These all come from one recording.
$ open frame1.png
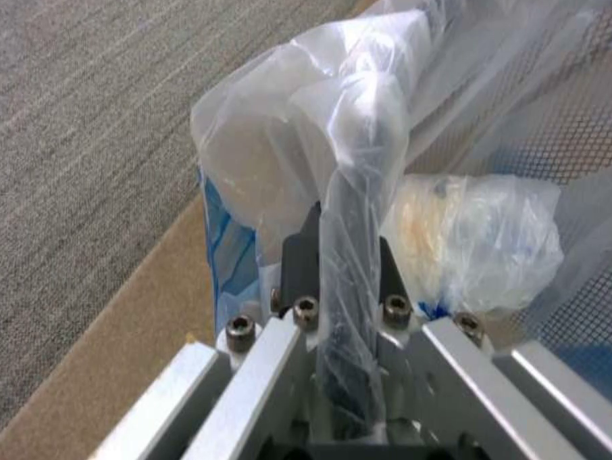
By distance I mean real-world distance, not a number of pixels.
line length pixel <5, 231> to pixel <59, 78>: 21.9 cm.
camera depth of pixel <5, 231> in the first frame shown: 41.7 cm.
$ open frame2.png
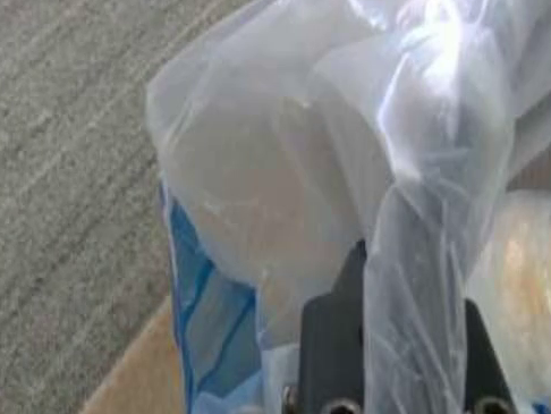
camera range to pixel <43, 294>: 51.0 cm.
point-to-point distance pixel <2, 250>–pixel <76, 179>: 8.4 cm.
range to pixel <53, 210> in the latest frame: 55.0 cm.
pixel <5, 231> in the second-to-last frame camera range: 41.7 cm.
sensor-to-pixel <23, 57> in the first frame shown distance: 52.5 cm.
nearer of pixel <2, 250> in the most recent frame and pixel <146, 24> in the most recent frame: Pixel <2, 250> in the most recent frame.
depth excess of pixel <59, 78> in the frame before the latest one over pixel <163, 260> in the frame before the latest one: 6.9 cm.
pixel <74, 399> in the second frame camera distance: 47.0 cm.
